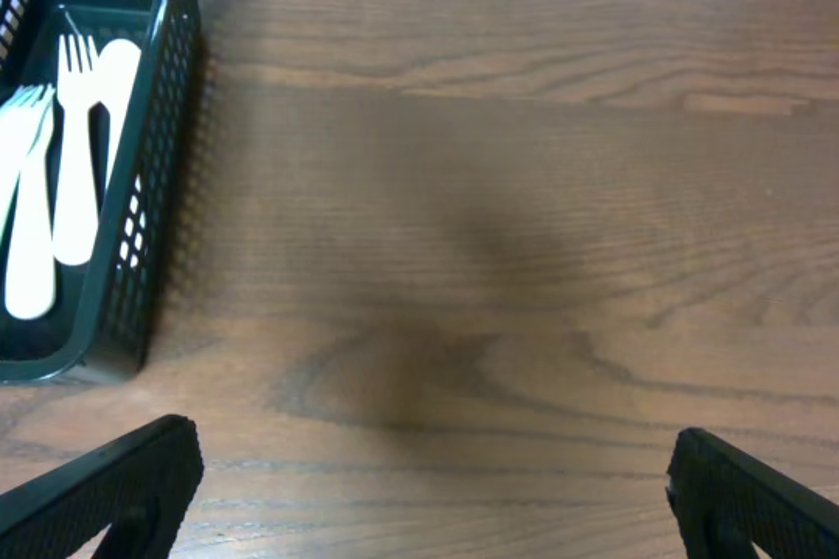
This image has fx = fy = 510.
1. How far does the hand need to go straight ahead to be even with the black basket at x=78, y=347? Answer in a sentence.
Only counting the approach direction, the black basket is forward of the fingertip plane by 7.9 centimeters.
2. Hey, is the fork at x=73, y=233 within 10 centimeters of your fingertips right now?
no
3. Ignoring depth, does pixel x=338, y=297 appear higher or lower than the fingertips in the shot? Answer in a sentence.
Pixel x=338, y=297 is higher in the shot.
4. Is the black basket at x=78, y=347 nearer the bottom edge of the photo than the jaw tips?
No.
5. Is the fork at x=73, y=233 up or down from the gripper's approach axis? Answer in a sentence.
To aim directly at the fork at x=73, y=233, the end effector must shift, in its own frame, down.
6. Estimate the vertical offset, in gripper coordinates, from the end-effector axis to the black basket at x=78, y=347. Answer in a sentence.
The up/down move of the end effector in its own frame that lines it up with the black basket at x=78, y=347 is 2.5 centimeters down.
